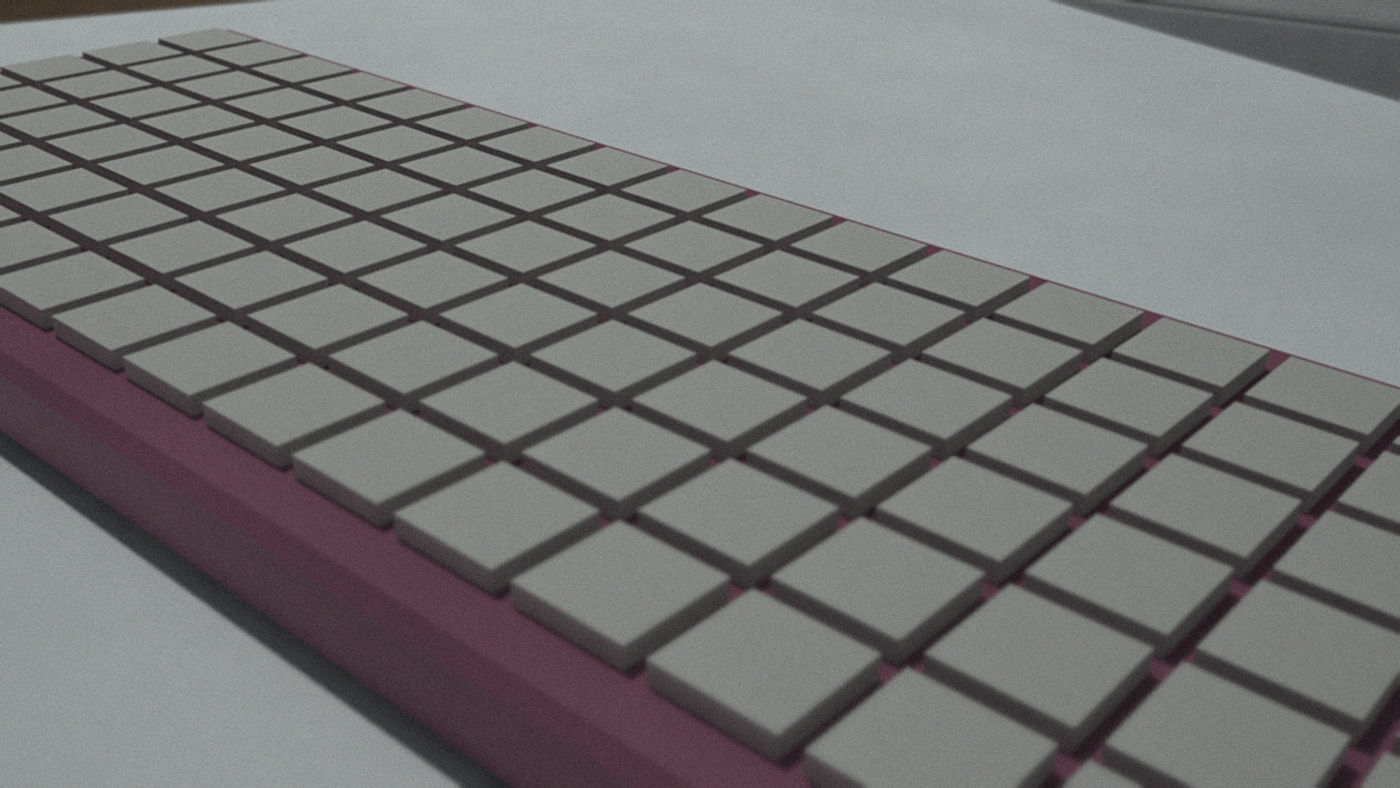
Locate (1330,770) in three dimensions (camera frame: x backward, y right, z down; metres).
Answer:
(-0.129, 0.056, 0.033)

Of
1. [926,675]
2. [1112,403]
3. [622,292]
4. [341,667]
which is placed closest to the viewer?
[926,675]

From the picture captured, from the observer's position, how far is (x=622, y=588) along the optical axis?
149mm

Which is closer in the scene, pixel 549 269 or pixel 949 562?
pixel 949 562

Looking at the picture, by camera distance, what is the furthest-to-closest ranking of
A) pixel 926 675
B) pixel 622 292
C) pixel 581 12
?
1. pixel 581 12
2. pixel 622 292
3. pixel 926 675

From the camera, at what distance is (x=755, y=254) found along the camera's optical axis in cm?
23.5

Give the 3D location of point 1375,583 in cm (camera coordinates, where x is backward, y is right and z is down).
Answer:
(-15.3, 7.1, 2.0)

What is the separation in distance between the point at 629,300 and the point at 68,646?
89mm

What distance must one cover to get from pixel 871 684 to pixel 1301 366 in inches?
3.71

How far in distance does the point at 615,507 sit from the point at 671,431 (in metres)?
0.021

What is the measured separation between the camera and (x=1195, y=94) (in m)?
0.388

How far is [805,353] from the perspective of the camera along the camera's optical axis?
7.86 inches

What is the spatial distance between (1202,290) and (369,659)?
0.176 metres

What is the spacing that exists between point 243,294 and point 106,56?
14.9 centimetres

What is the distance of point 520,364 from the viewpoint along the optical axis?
0.201 metres

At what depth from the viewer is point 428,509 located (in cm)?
16.1

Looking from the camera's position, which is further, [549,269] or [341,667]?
[549,269]

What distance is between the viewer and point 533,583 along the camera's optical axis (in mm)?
149

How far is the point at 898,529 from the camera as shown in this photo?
0.163m

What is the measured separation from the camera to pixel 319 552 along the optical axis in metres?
0.159

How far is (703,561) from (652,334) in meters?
0.057

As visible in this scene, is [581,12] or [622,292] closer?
[622,292]

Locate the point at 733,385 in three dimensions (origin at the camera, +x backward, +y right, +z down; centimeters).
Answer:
(-19.1, 0.4, -0.1)
